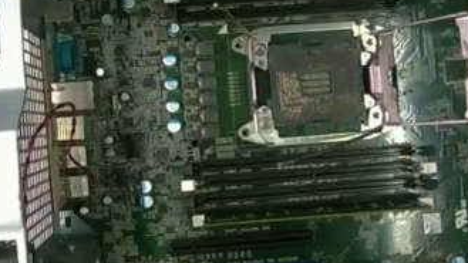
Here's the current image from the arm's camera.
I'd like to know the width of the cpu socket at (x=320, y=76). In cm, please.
I'd say 9.1 centimetres.
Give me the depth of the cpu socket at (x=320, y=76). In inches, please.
Depth: 14.1 inches.
